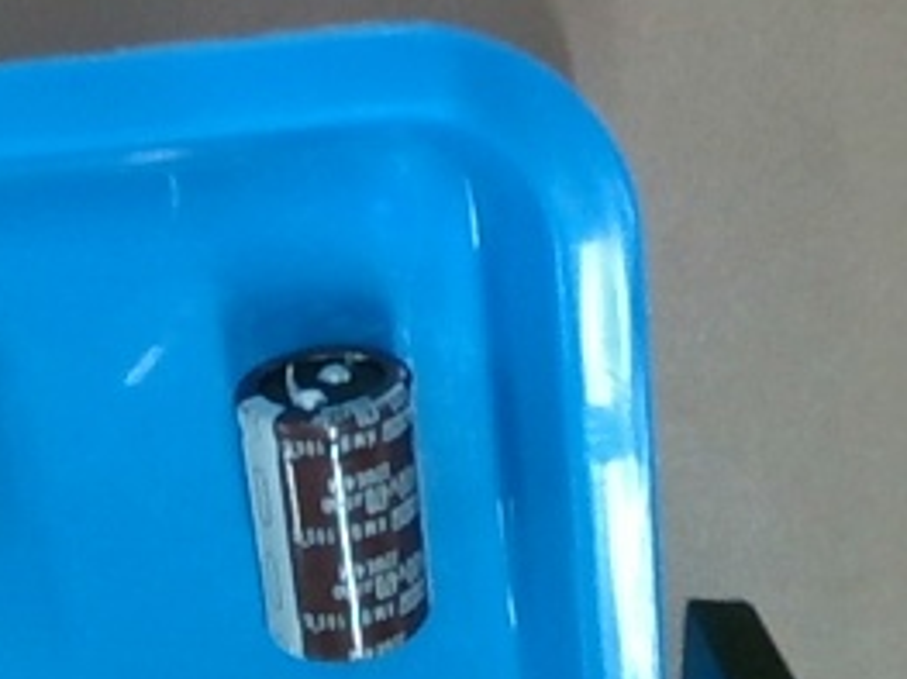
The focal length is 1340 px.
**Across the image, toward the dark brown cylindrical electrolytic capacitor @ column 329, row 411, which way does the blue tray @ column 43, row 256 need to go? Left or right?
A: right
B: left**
A: right

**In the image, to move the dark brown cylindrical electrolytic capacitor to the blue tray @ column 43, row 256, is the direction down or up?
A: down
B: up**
B: up

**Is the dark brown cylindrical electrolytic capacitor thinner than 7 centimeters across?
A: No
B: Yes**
B: Yes

